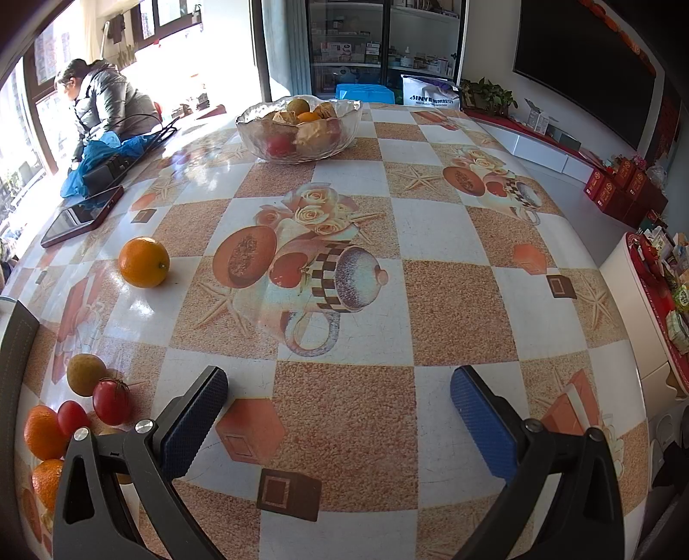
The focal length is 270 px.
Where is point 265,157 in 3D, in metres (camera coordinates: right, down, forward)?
(-0.066, -0.124, 0.210)

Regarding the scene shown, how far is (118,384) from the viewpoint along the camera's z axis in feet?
0.291

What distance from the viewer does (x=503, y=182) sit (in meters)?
0.210

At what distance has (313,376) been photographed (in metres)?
0.113

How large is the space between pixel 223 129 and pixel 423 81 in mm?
1306

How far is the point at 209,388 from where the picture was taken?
91 millimetres

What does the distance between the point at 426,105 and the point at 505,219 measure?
1.400 meters

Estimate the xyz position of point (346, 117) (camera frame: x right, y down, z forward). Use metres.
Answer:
(0.007, -0.149, 0.188)

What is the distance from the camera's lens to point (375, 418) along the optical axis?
0.102 meters

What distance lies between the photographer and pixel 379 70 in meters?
1.161

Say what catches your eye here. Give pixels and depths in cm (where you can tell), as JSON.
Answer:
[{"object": "bench", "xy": [535, 144], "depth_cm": 127.0}, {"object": "glass bowl", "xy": [297, 129]}, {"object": "lone orange", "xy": [143, 262], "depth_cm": 12.3}, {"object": "yellow-brown fruit", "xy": [85, 374]}]

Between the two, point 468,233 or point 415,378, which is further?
point 468,233

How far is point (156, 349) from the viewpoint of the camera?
11.8 centimetres

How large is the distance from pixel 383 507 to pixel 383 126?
0.376m

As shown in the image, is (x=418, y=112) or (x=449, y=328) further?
(x=418, y=112)

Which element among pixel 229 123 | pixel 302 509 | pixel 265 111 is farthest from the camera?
pixel 229 123

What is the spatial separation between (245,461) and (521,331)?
15.4 cm

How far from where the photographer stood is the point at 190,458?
68 millimetres
